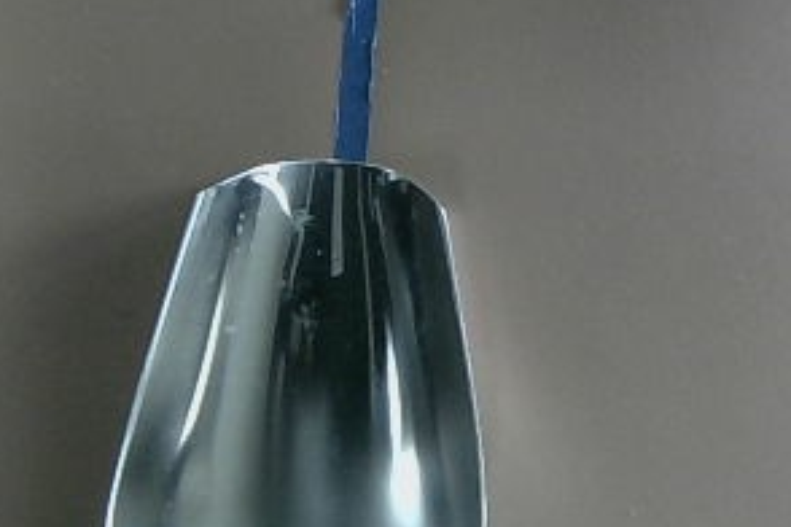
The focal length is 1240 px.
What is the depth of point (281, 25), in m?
0.371
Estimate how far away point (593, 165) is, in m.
0.367
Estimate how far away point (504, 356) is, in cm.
36.5
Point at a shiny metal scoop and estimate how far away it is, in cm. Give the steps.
Position in the image: (299, 512)
Opposite edges: (128, 432), (483, 521)
Apparent size = √((483 − 128)² + (521 − 432)²) = 366 px
Physical size ≈ 9.9 cm
Depth = focal length × physical size ÷ apparent size = 1240 × 9.9 ÷ 366 = 33.5 cm
